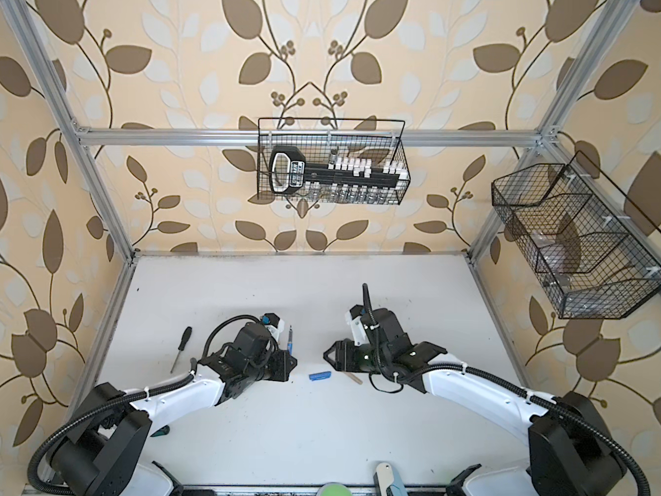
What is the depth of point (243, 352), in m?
0.683
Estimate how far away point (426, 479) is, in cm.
79.8
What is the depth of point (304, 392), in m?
0.929
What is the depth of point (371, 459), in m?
0.827
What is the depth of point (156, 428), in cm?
49.4
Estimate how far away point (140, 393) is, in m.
0.484
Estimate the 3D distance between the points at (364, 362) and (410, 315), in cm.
39.9
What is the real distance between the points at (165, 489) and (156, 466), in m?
0.058
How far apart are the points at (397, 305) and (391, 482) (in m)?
0.501
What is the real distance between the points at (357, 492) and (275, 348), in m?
0.360
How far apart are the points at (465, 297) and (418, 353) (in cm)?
58.6
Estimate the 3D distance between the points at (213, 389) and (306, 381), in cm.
38.3
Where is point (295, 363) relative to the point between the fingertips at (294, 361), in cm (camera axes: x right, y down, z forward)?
0.1, 0.3, -1.4
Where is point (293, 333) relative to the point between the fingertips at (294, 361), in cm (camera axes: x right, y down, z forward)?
-0.4, -6.6, 0.1
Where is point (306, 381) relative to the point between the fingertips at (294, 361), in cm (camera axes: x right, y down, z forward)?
3.2, 6.5, 6.4
